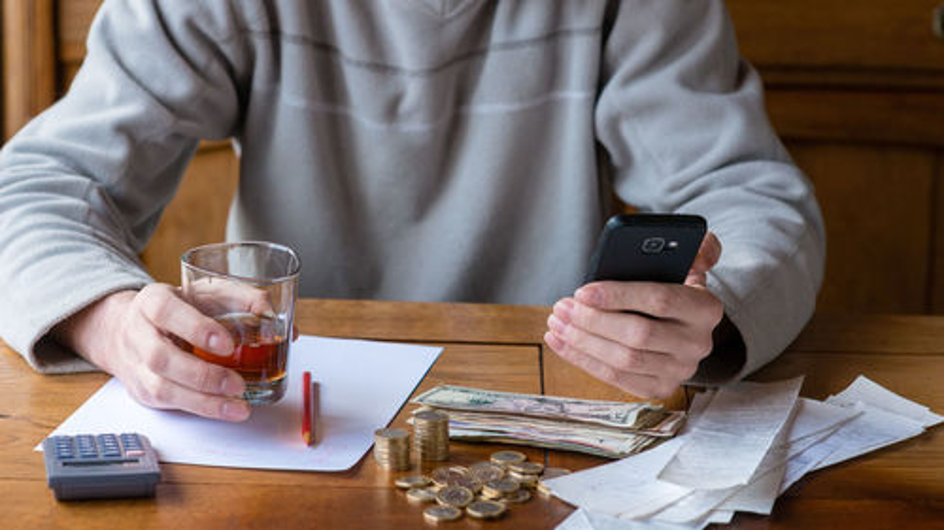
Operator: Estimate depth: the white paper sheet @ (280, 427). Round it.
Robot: 102 centimetres
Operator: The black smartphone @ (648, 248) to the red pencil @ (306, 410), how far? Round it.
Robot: 23 centimetres
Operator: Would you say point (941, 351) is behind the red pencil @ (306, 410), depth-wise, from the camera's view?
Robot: Yes
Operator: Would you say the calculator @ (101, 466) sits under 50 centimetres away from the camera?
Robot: No
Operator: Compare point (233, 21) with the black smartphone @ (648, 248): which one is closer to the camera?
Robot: The black smartphone @ (648, 248)
